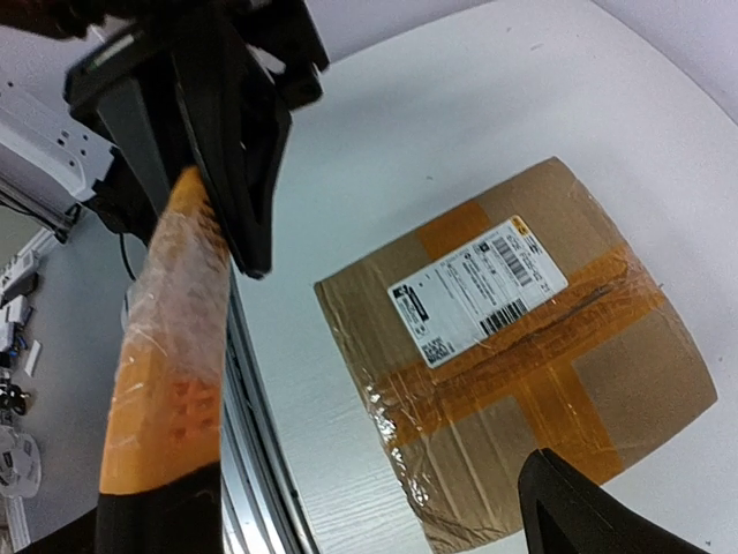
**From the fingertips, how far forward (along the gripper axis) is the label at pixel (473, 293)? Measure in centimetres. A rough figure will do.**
Looks like 21 centimetres.

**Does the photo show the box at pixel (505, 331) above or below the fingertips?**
The box at pixel (505, 331) appears above the fingertips in the photo.

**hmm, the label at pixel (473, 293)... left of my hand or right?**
Right, as far as I can tell.

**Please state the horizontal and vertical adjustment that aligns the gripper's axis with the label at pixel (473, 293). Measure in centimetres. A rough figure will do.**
It's 9 centimetres to the right and 6 centimetres down.

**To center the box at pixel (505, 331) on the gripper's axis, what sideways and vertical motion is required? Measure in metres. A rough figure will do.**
The in-plane displacement from the gripper axis to the box at pixel (505, 331) amounts to 0.11 metres to the right and 0.08 metres down.

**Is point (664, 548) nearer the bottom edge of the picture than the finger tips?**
Yes.

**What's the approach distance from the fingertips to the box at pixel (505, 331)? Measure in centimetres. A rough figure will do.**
18 centimetres forward.

